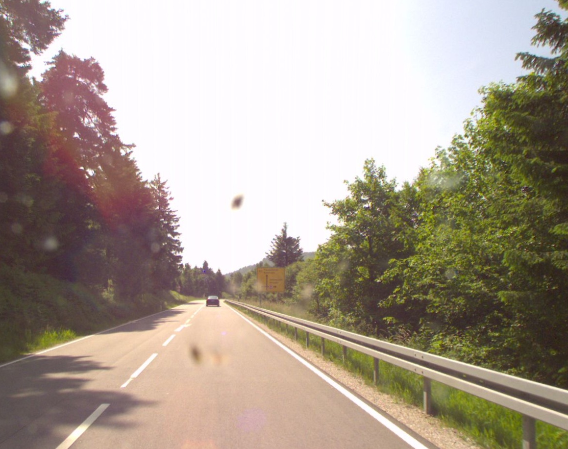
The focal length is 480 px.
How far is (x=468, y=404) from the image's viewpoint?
5789 millimetres

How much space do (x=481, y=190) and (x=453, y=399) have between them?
1331 centimetres

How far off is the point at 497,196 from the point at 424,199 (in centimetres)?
247

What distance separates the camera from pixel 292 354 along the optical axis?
461 inches

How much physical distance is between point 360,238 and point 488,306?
35.8 feet

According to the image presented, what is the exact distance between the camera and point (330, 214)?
28625mm

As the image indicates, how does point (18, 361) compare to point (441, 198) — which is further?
point (441, 198)

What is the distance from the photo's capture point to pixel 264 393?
700 centimetres

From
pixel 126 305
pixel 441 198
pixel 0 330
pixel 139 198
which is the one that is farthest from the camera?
pixel 139 198

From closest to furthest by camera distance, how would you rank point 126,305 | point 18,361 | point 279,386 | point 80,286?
point 279,386 → point 18,361 → point 80,286 → point 126,305

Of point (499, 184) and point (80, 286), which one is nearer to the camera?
point (499, 184)

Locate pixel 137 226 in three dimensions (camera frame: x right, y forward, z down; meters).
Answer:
(-13.89, 43.07, 0.10)

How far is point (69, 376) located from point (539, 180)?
11.1 m

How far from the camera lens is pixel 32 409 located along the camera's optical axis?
5.68 m

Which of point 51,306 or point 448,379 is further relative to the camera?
point 51,306

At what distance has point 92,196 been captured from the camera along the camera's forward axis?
3867 cm

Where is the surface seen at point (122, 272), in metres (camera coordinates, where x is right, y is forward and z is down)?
(-15.03, 41.75, 4.28)

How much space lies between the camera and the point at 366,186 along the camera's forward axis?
27.6 m

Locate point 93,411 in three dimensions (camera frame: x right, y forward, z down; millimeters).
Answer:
(-2494, 5625, 2395)

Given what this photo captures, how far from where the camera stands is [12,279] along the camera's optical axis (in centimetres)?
2060

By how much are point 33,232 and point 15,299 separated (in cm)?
941

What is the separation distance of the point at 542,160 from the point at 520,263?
8.87 feet

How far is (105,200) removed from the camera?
40.0 m
